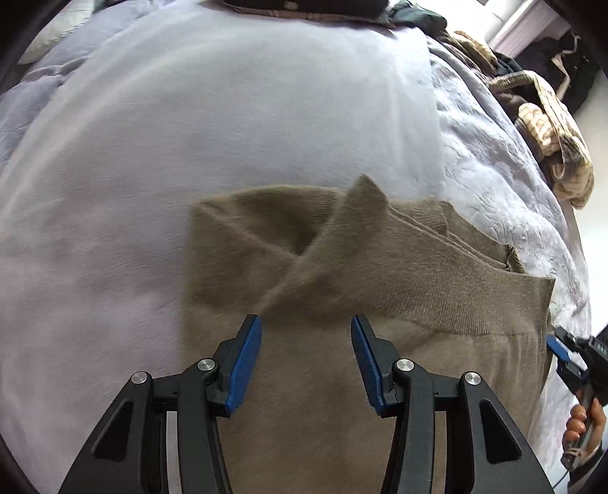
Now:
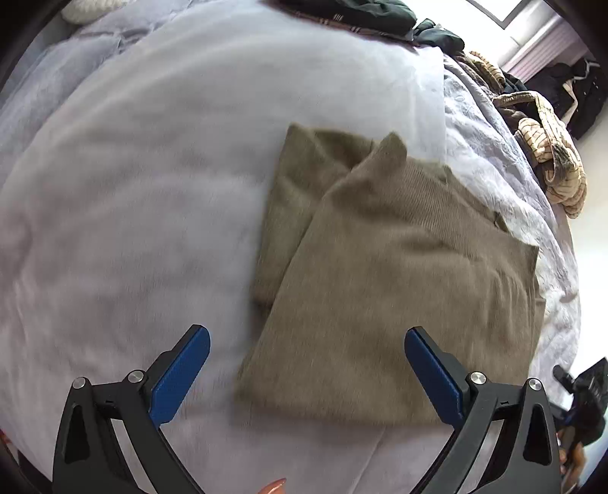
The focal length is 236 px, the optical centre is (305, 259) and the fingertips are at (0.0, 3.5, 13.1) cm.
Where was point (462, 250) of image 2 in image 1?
[464, 328]
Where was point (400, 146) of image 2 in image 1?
[375, 196]
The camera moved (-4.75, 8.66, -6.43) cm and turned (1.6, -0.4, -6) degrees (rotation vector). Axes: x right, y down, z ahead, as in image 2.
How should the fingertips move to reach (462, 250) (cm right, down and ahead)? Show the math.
Match in image 1: (464, 328)
Lens distortion: too large to triangulate
Depth by eye ≈ 22.7 cm
Right of the camera ≈ 18.0 cm
Down from the camera ≈ -1.0 cm
Offset = (right, down, depth) - fingertips = (18.0, -1.0, 22.7) - (0.0, 3.5, 13.1) = (18.0, -4.5, 9.6) cm
If I closed now, would that point be between the fingertips? no
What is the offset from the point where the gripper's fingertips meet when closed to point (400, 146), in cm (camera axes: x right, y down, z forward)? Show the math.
Match in image 1: (375, 196)
Lens distortion: too large to triangulate
Depth by eye ≈ 21.8 cm
Right of the camera ≈ 10.2 cm
Down from the camera ≈ -12.1 cm
Offset = (right, down, depth) - fingertips = (10.2, -12.1, 21.8) - (0.0, 3.5, 13.1) = (10.2, -15.6, 8.7) cm
If I closed now, would that point be between the fingertips? no
